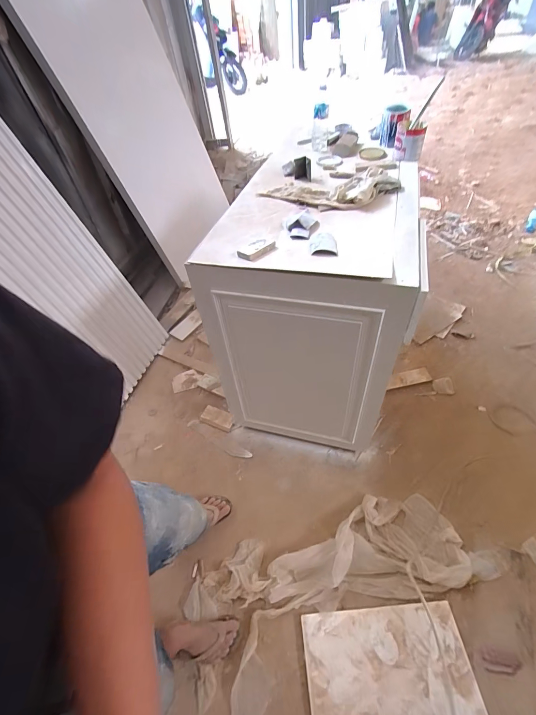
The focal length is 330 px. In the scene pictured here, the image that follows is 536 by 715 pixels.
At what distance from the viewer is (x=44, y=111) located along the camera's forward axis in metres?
2.030

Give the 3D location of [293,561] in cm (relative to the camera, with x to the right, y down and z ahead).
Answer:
(8.6, 69.3, 110.6)

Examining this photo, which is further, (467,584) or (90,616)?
(467,584)

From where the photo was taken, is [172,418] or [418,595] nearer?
[418,595]

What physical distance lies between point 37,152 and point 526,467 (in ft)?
10.130

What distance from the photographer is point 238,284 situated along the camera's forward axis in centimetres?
89.7

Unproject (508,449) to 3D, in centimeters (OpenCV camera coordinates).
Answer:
(100.2, 38.4, 135.6)

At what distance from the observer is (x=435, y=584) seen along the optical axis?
3.465ft

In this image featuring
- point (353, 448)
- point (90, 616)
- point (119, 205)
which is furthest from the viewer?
point (119, 205)

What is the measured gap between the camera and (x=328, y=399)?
1174mm

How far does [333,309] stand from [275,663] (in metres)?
1.090

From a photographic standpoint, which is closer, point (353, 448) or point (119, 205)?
point (353, 448)

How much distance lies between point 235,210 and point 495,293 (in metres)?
1.778

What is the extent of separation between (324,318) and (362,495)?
78.0cm

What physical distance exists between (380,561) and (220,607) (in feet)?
1.876

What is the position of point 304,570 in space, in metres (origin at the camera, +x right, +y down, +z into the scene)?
(0.123, 0.716, 1.092)

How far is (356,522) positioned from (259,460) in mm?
462

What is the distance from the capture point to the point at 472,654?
0.969 metres

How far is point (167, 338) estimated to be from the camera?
211.1 centimetres

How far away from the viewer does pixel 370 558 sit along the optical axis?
1.143 meters

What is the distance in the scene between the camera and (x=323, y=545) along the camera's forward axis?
1.154 metres

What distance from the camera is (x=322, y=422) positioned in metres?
1.272

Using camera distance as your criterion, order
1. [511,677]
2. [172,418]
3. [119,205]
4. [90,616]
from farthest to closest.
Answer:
[119,205] → [172,418] → [511,677] → [90,616]
